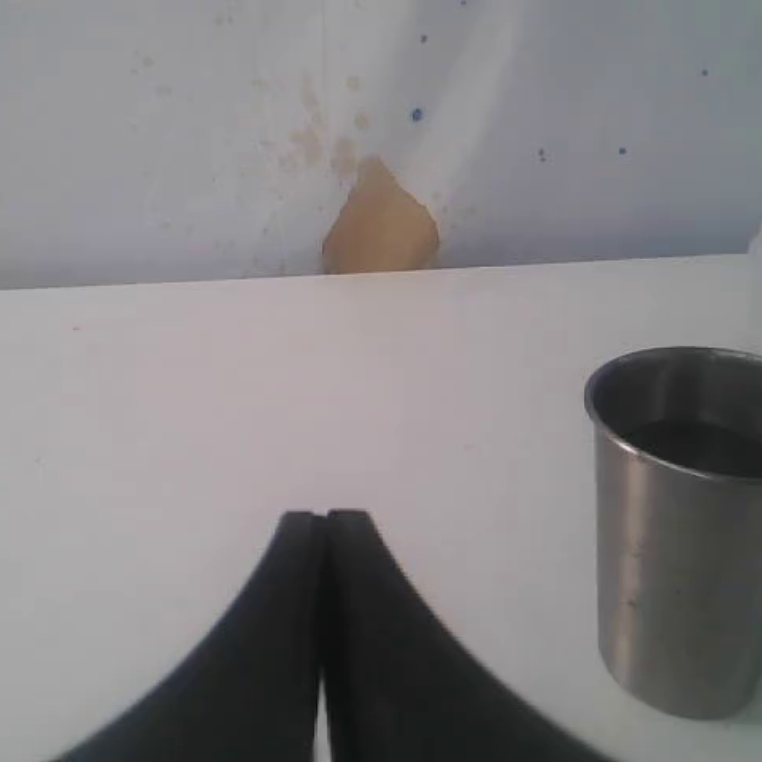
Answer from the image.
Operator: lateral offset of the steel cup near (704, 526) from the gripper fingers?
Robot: Just about 4.9in right.
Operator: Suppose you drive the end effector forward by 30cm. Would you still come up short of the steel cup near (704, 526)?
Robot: no
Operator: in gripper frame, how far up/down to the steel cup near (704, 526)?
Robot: Go 2.8in down.
